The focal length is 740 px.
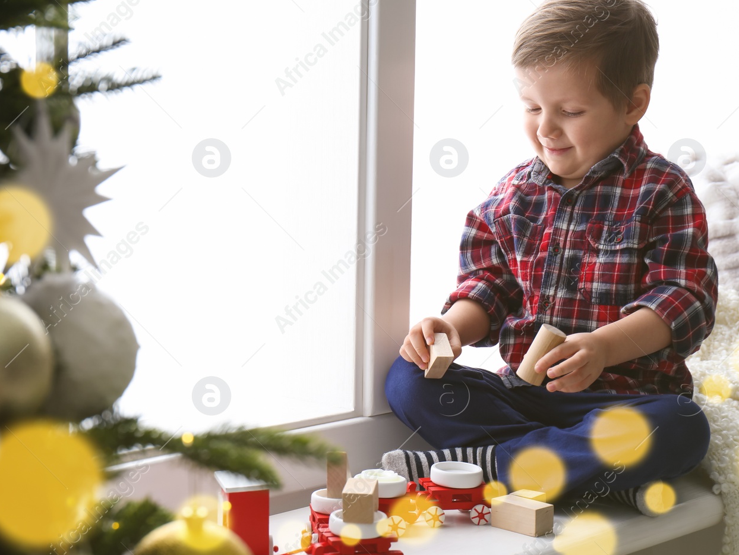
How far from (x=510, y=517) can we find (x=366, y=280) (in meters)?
0.40

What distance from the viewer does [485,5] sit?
1.29 m

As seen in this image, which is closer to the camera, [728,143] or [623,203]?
[623,203]

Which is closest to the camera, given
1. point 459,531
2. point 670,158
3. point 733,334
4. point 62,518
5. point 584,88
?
point 62,518

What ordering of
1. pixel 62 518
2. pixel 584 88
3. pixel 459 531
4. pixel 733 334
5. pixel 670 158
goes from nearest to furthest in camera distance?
pixel 62 518 → pixel 459 531 → pixel 584 88 → pixel 733 334 → pixel 670 158

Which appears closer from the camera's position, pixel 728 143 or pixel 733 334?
pixel 733 334

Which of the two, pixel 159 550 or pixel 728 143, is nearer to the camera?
pixel 159 550

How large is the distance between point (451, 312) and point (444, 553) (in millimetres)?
410

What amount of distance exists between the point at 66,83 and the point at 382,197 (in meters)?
0.74

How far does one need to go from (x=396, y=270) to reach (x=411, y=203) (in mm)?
112

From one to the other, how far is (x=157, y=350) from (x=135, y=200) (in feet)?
0.60

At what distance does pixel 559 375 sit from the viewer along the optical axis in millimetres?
980

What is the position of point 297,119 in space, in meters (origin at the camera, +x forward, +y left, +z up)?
(1.06, 0.10, 0.23)

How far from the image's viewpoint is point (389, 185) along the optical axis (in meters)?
1.13

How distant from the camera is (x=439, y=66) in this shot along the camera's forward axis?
4.03 ft

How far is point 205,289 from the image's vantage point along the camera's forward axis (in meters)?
0.96

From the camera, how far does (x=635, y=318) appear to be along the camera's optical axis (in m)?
1.03

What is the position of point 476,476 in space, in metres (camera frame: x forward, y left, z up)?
(0.96, -0.14, -0.25)

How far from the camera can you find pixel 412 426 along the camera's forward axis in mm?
1084

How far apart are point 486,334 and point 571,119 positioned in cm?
35

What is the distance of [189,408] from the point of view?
36.4 inches

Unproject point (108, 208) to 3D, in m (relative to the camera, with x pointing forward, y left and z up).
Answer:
(0.84, 0.30, 0.08)

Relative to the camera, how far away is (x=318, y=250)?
1093 mm
